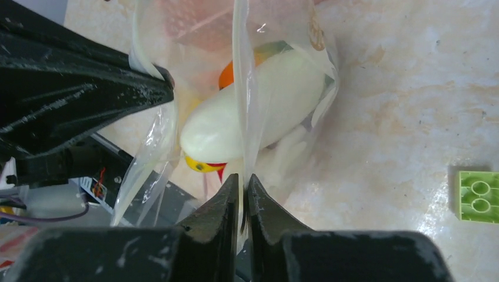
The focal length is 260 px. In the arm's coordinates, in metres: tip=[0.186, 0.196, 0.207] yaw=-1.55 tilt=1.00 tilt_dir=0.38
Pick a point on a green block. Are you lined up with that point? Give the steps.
Green block: at (477, 183)
Spot straight below the gripper: (318, 164)
Offset right in the image: about 0.153 m
Offset up in the image: about -0.013 m
Image right, in the arm's axes = (cos(yaw), sin(yaw)) = (cos(-1.55), sin(-1.55)) = (0.021, -1.000)
Image up, in the arm's axes = (-sin(yaw), cos(yaw)) = (1.000, 0.021)
Move = offset right * image right + offset up * image up = 0.153 * (0.021, -1.000) + (-0.013) * (1.000, 0.021) = (-0.010, -0.153) m
New position = tip + move = (0.186, 0.196) + (-0.010, -0.153) = (0.176, 0.043) m
Distance to move = sqrt((-0.010)^2 + (-0.153)^2) = 0.153 m
Lined up (within 0.02 m)? 0.153 >= 0.02, so no
